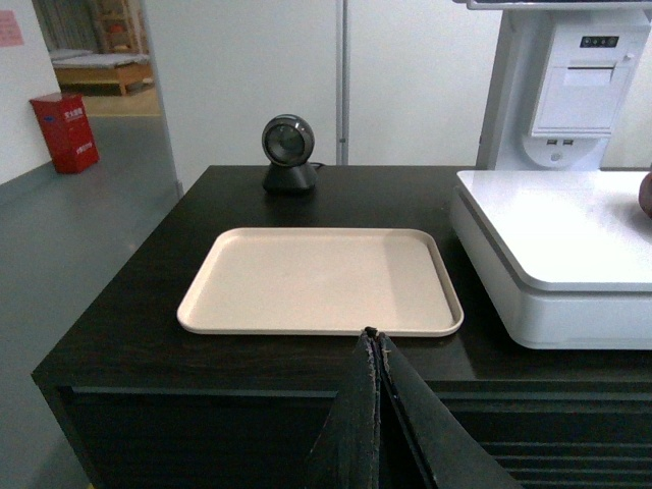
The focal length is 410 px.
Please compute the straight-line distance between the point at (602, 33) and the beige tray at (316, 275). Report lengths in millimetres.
487
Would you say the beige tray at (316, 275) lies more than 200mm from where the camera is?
yes
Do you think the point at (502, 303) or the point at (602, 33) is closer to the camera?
point at (502, 303)
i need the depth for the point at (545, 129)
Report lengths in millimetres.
591
